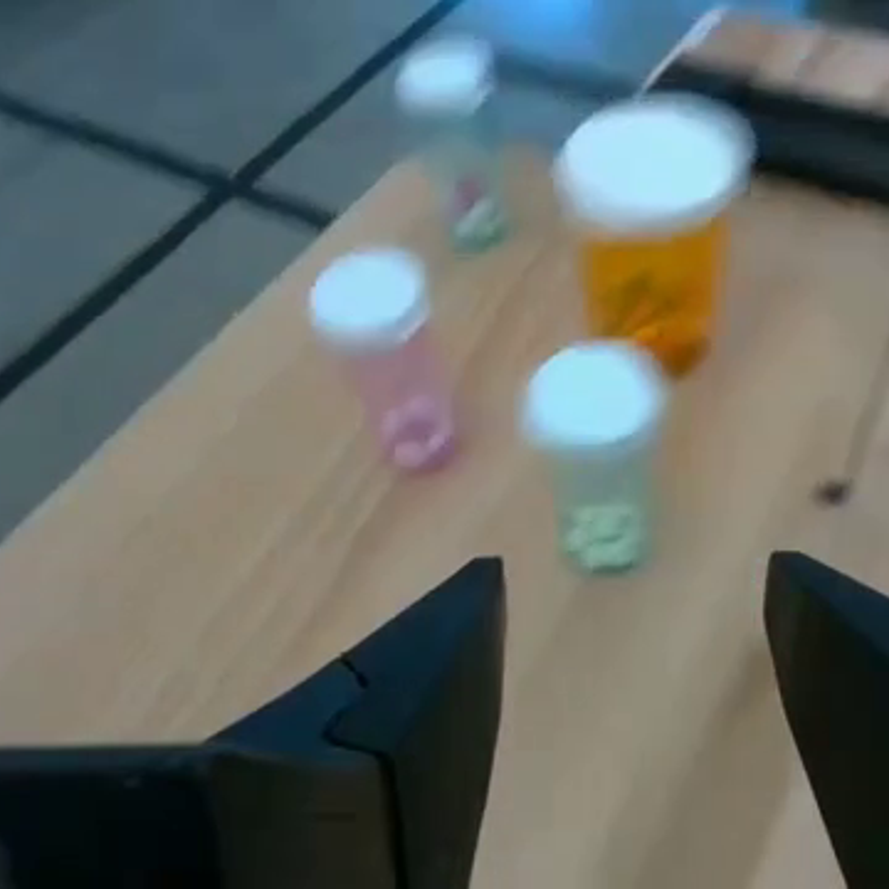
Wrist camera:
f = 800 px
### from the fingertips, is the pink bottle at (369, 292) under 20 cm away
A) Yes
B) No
A

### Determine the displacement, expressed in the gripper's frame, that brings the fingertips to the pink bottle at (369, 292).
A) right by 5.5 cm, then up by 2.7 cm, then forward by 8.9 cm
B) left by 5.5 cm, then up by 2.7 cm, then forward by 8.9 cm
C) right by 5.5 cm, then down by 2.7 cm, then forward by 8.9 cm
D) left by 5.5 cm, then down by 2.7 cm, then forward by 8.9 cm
B

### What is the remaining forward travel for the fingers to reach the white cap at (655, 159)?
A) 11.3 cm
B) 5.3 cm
A

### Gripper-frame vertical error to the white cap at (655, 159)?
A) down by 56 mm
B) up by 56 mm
B

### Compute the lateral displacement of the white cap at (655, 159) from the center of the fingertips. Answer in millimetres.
right by 13 mm

